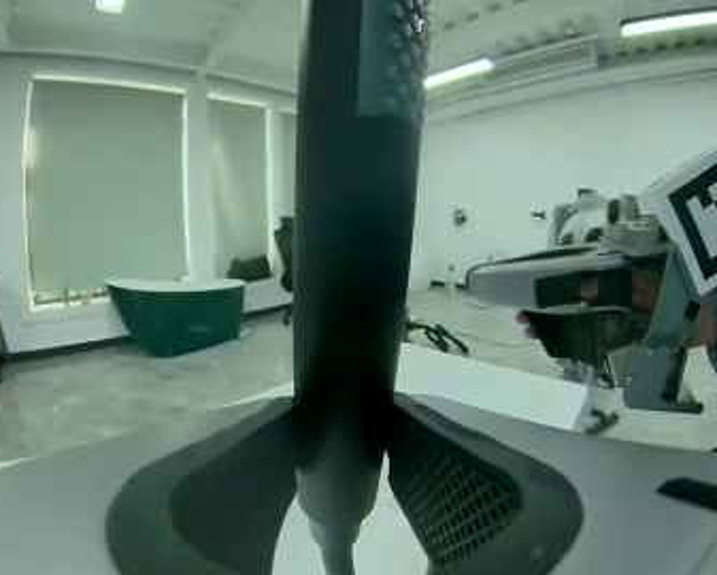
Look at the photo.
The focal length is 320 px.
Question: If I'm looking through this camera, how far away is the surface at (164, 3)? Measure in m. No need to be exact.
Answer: 1.7 meters

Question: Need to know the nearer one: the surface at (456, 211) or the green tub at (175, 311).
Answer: the green tub at (175, 311)

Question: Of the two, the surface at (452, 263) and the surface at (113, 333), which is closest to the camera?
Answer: the surface at (113, 333)

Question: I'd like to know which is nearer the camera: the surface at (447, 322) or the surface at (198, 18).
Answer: the surface at (198, 18)

